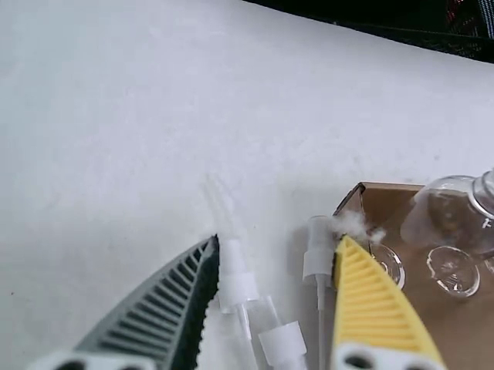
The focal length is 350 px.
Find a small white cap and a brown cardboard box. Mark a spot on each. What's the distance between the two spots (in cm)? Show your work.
Small white cap: at (283, 344), depth ≈ 17.7 cm
Brown cardboard box: at (460, 324), depth ≈ 21.9 cm
Offset in the image plane ≈ 11.6 cm
Depth offset = 21.9 - 17.7 = 4.2 cm
Straight-line distance = √(offset in the image plane² + depth offset²) = √(11.6² + 4.2²) = 12.3 cm
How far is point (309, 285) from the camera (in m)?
0.210
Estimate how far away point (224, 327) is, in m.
0.191
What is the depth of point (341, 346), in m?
0.081
